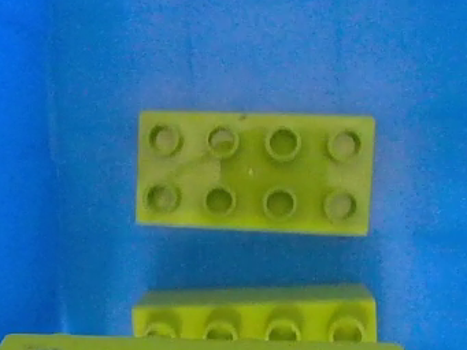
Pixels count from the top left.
Question: Based on the image, is the lime-green lego @ (217, 170) less than 49 mm across? Return JSON.
Answer: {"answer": true}

Question: What should the robot do to move the green brick @ (321, 313) to where the lime-green lego @ (217, 170) is? Give the distances along the camera's left/right, up/down and forward/back. [millimeters] Positive means right and down and forward. Return JSON.
Answer: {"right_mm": -27, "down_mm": -38, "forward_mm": 4}

